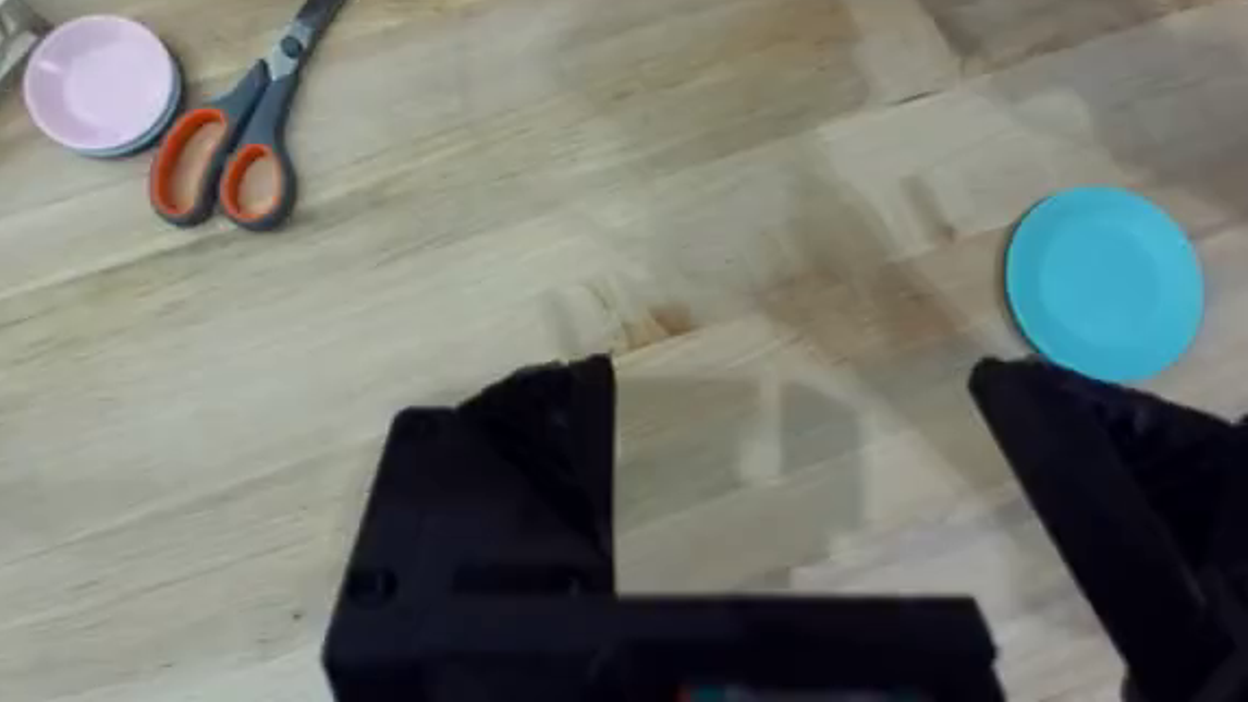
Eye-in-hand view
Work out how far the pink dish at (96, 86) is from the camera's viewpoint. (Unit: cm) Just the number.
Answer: 44.6
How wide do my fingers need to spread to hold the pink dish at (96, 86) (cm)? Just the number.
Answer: 8.6
